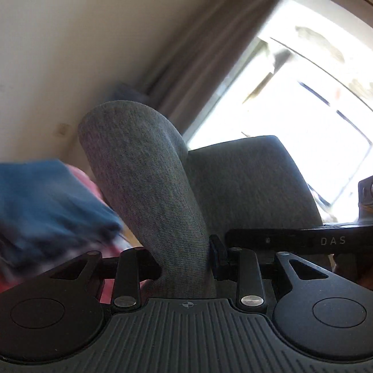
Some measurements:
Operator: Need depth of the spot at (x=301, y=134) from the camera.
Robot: Maybe 2.35m.
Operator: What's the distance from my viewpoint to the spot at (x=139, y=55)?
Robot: 1.11m from the camera.
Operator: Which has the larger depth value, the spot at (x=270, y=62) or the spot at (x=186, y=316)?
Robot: The spot at (x=270, y=62), it's more distant.
